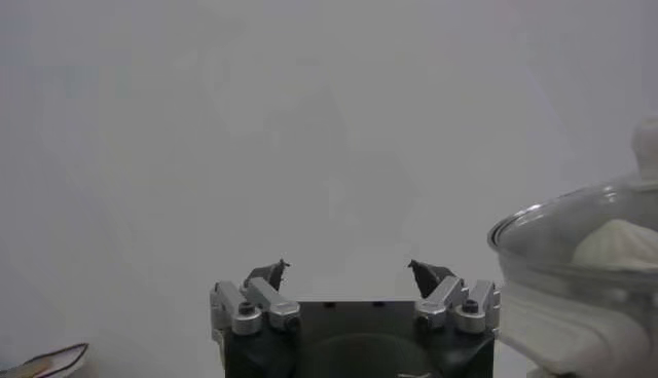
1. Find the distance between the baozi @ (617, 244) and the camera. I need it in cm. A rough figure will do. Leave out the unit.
26
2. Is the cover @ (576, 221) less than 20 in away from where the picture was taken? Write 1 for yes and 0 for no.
1
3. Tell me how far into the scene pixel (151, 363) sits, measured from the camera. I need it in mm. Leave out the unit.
561
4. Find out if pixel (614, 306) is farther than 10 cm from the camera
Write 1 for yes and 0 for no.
1
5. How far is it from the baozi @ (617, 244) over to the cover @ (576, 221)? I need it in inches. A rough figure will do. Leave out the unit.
2
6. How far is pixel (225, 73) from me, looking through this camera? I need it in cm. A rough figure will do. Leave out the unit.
55
